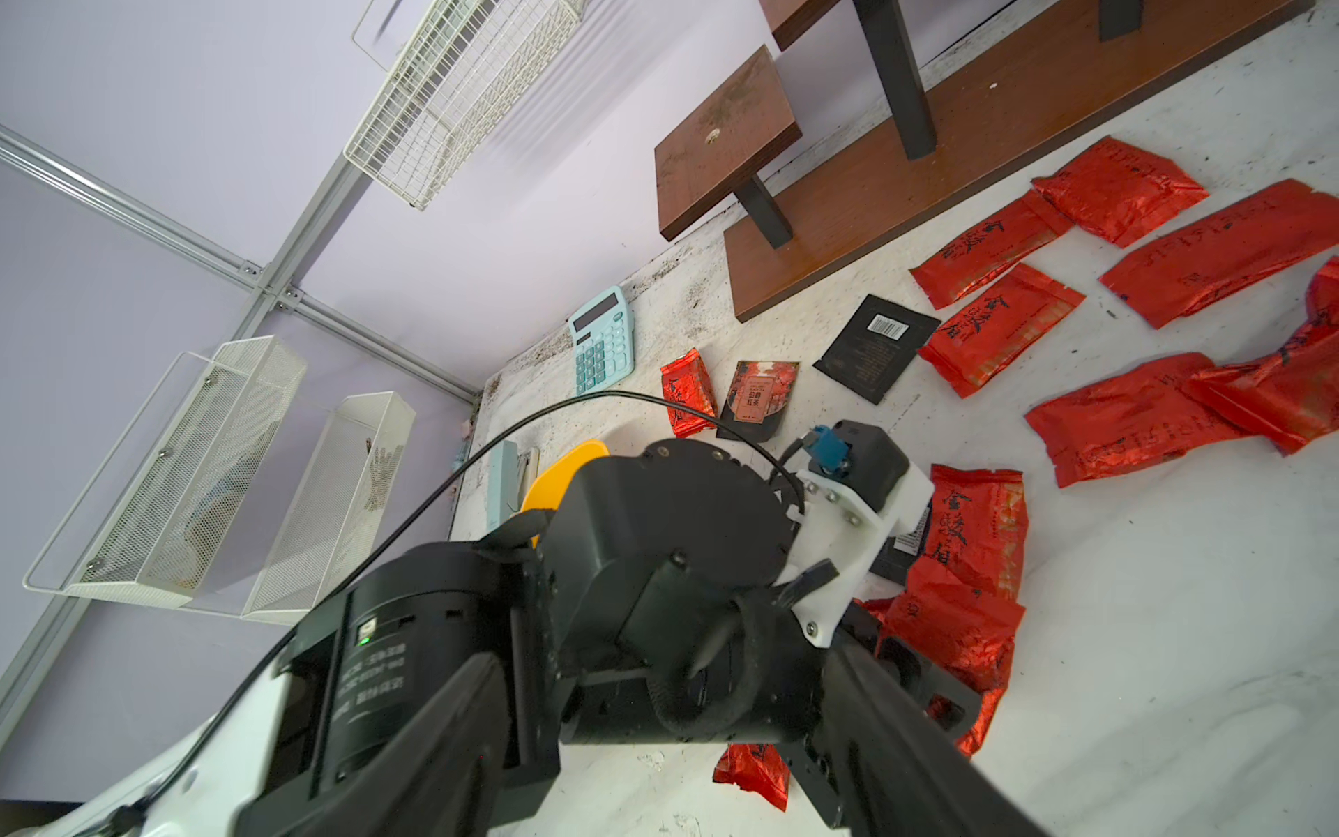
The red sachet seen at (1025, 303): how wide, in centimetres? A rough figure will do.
5 centimetres
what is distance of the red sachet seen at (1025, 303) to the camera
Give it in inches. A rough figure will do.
14 inches
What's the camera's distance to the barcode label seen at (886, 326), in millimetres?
441 millimetres
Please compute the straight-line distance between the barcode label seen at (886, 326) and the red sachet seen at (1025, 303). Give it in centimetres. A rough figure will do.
11 centimetres
